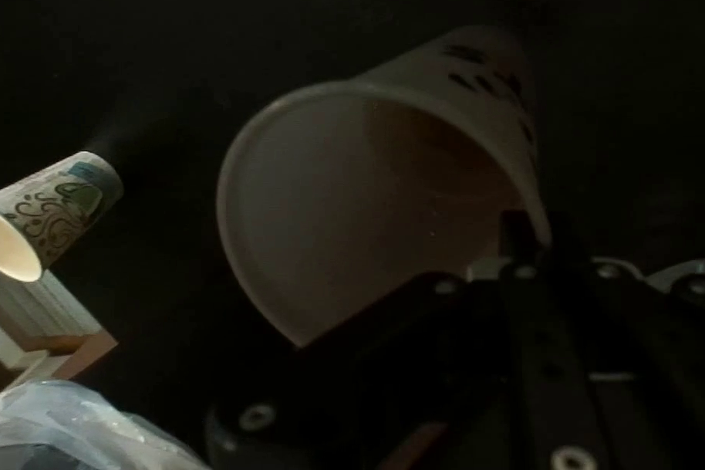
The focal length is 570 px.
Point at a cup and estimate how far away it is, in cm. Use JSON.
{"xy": [24, 224], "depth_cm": 48.5}
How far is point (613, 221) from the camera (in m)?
0.40
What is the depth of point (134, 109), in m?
0.51
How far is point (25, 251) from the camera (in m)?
0.50
